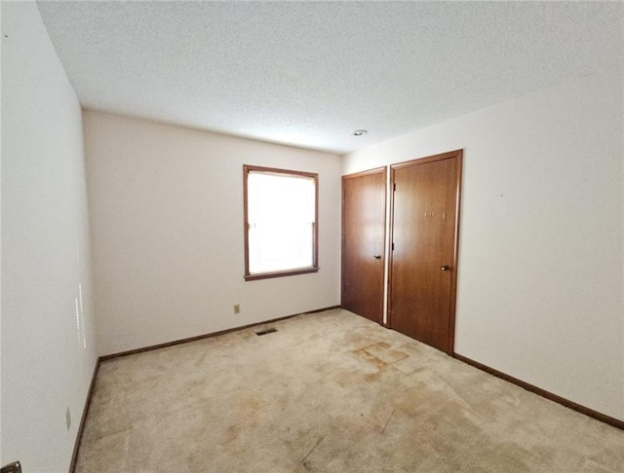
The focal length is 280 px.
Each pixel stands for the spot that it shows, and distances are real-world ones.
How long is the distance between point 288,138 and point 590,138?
2.88m

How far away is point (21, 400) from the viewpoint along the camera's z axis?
3.37 ft

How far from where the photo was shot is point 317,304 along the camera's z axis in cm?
441

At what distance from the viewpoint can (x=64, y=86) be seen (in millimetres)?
2012

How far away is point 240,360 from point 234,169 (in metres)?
2.25

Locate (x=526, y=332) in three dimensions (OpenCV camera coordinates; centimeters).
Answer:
(185, 83, 242)

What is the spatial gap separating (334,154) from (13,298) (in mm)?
4019

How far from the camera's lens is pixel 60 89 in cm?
190

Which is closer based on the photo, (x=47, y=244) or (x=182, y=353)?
(x=47, y=244)

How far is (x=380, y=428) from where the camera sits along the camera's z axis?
6.33ft

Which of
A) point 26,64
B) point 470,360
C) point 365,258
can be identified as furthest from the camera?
point 365,258

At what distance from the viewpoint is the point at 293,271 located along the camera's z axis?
4.12 meters

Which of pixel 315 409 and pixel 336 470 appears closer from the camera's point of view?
pixel 336 470

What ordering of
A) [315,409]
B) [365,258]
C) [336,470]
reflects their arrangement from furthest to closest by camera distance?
[365,258] → [315,409] → [336,470]

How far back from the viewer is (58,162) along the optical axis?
1.76 metres

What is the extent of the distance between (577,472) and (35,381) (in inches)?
110

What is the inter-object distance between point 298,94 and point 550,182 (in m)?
2.18

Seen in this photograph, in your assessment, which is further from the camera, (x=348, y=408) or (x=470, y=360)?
(x=470, y=360)

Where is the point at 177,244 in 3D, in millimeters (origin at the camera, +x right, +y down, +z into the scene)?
(-1552, 96, 3234)

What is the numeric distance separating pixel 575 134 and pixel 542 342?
5.44 ft

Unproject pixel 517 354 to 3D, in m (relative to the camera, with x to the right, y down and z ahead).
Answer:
(1.82, 1.05, 2.47)

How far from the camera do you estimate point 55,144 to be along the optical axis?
5.54ft

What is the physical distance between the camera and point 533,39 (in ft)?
5.44
